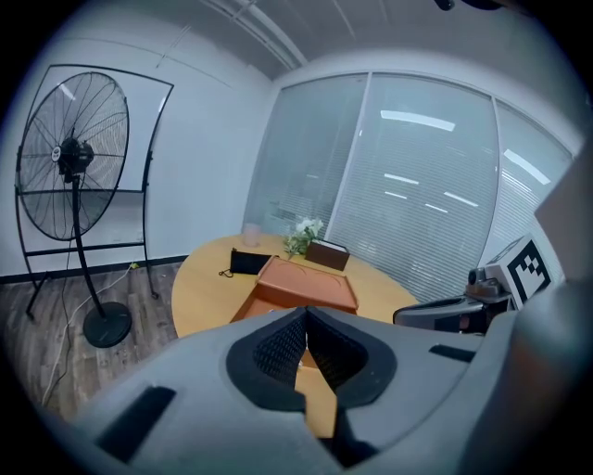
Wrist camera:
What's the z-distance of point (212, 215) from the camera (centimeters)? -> 141.4cm.
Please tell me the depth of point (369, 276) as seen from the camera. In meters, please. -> 0.659m.
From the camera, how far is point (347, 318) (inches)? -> 3.5in.
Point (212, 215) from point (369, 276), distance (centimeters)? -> 159.4cm.
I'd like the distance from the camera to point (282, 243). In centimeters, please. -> 78.2cm.
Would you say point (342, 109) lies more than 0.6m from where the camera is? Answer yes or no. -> Yes.
